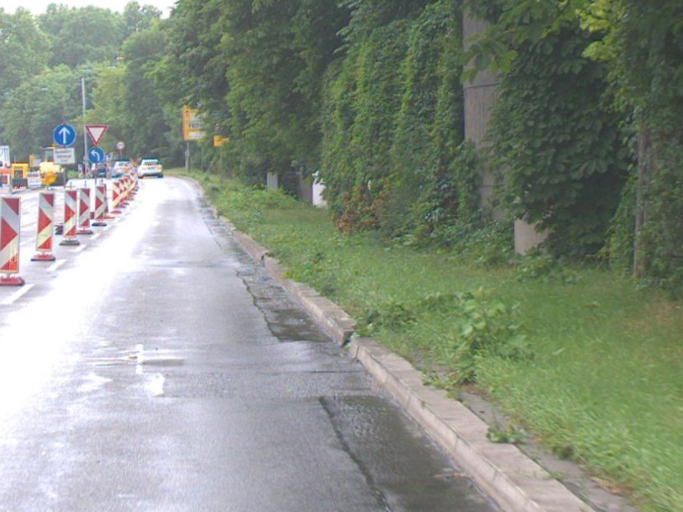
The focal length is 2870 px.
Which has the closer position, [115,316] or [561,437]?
[561,437]

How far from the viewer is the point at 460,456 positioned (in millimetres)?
15733

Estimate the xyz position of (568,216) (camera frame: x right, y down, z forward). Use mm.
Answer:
(2885, -503, 36570)

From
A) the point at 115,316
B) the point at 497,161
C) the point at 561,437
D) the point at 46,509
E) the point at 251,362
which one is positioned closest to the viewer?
the point at 46,509

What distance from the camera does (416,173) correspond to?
49.7 m

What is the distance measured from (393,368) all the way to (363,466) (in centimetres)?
676

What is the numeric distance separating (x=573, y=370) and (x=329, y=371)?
4.50 m

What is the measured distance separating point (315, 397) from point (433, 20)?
121 ft

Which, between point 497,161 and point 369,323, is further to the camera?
point 497,161

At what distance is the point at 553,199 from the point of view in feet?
119

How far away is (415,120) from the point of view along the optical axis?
55.3 m

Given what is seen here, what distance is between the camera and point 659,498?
39.8ft

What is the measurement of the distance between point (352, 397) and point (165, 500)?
5.79m

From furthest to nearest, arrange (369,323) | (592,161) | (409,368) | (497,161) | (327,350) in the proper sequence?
1. (497,161)
2. (592,161)
3. (369,323)
4. (327,350)
5. (409,368)

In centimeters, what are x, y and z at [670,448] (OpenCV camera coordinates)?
(144, 83, 1259)

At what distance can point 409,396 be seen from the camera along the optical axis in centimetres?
1968

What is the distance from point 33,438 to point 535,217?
83.2 ft

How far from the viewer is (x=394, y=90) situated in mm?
55993

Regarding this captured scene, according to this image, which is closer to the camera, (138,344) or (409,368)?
(409,368)

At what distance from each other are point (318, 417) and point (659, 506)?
244 inches

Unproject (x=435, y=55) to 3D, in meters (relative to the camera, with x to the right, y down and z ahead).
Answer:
(1.68, -3.56, 51.36)

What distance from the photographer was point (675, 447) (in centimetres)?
1243

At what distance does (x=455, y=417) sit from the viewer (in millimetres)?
16857
